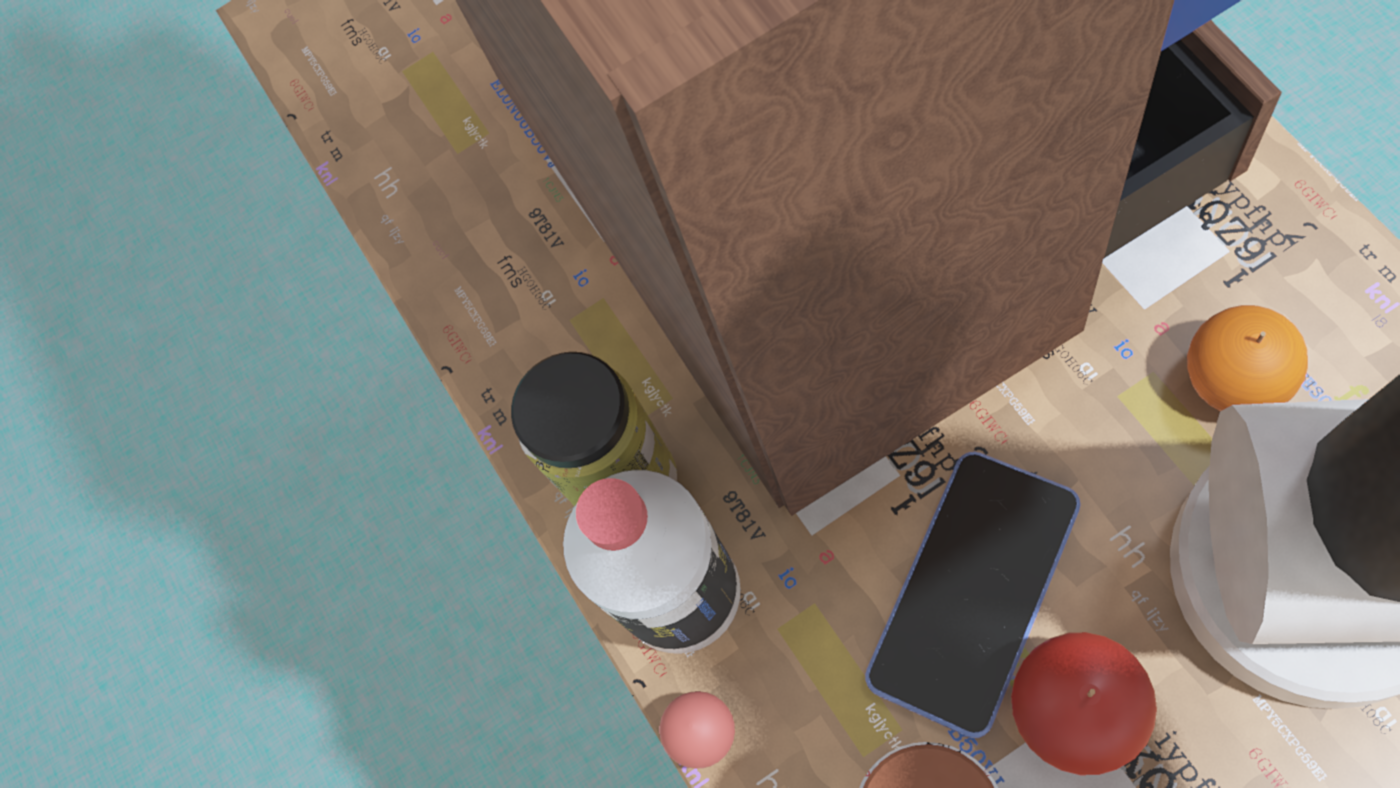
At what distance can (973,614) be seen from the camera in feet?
2.304

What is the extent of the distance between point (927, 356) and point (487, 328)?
0.301 m

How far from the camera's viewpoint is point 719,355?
533mm

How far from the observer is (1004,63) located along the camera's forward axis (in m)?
0.443

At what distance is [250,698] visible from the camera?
1694 millimetres

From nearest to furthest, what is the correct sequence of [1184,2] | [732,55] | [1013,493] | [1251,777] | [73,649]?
[732,55], [1184,2], [1251,777], [1013,493], [73,649]

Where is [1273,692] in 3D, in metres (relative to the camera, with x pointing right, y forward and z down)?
(0.288, 0.659, 0.150)

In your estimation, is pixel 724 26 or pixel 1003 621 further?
pixel 1003 621

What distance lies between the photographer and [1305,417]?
0.574 m

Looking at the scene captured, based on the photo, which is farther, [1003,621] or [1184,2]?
[1003,621]

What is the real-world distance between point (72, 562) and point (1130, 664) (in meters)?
1.589

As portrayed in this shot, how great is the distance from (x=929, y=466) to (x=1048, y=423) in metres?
0.071

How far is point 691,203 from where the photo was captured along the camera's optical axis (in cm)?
40.9

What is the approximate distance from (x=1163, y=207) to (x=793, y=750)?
36.3 centimetres

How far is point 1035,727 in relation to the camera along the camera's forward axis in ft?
2.089

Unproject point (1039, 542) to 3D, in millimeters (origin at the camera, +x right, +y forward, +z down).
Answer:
(184, 710, 80)

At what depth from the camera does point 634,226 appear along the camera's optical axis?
0.533 meters
